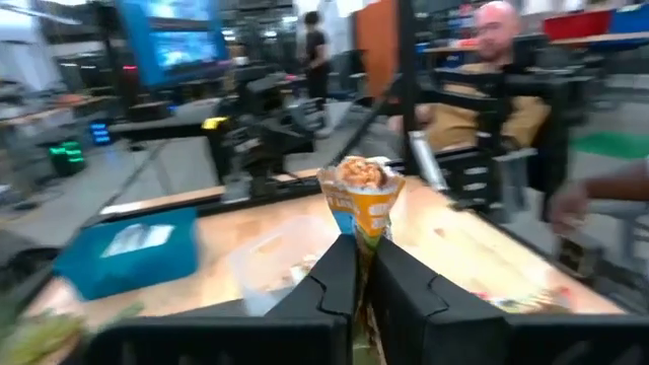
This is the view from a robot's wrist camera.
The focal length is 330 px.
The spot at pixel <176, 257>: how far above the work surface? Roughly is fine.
It's 4 centimeters up.
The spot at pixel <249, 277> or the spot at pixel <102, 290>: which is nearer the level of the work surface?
It's the spot at pixel <102, 290>.
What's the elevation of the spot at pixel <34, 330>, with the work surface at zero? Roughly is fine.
Its height is 9 centimeters.
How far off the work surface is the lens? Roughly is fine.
It's 31 centimeters up.
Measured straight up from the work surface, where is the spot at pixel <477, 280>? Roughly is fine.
It's 0 centimeters up.
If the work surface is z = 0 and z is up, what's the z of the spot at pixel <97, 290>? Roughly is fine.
Its height is 2 centimeters.
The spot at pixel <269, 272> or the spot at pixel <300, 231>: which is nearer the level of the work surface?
It's the spot at pixel <269, 272>.
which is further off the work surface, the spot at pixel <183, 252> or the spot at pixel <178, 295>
The spot at pixel <183, 252> is higher.
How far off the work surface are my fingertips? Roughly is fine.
I'd estimate 25 centimeters.
